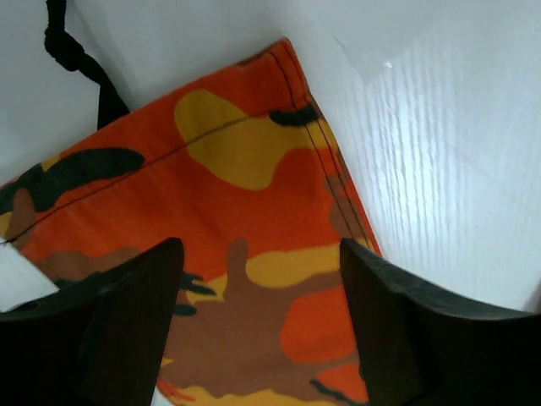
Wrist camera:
[request] For my depth test, please say which of the point at 96,381 and the point at 500,120 is the farther object. Answer in a sentence.
[reply] Seen from the camera, of the point at 96,381 and the point at 500,120 the further one is the point at 500,120.
[request] How far from the camera would you say the point at 390,382 is? A rough figure will do. Answer in a sentence.
[reply] From the lens, the point at 390,382 is about 9cm away.
[request] What's the distance to the point at 90,281 from the camera position? A rough figure will do. Answer in a sentence.
[reply] Relative to the camera, the point at 90,281 sits at a depth of 9cm.
[request] Estimate depth: the point at 438,28. A rough figure will do. Answer in a sentence.
[reply] In this image, the depth of the point at 438,28 is roughly 13cm.
[request] Which one is closer to the lens, the point at 230,178 or the point at 408,252, in this image? Answer in a sentence.
[reply] Looking at the point at 230,178 and the point at 408,252, what sits nearer the lens is the point at 230,178.
[request] Measure the straight-line distance from the point at 500,120 to the point at 390,382. A rough figure will do. Answer in a sentence.
[reply] The real-world distance between the point at 500,120 and the point at 390,382 is approximately 13cm.
[request] What is the true 3D distance from the point at 230,178 to the point at 96,381? A rough figure will do. Answer in a sentence.
[reply] A string stretched from the point at 230,178 to the point at 96,381 would measure 10cm.
